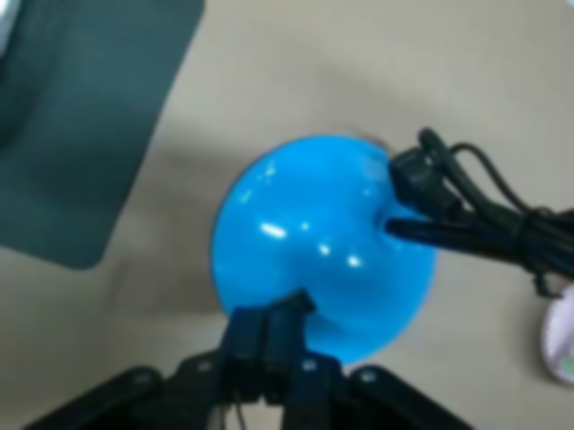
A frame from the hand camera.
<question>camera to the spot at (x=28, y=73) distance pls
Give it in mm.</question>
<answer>166 millimeters</answer>
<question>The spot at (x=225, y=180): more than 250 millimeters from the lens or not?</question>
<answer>Nope</answer>
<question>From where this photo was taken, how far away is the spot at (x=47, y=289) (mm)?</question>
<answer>178 millimeters</answer>
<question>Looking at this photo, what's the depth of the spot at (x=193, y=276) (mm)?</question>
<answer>194 millimeters</answer>
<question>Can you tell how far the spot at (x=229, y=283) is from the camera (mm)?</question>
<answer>190 millimeters</answer>
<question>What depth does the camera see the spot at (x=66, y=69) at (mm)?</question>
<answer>170 millimeters</answer>
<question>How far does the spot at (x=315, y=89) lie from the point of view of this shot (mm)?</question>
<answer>201 millimeters</answer>
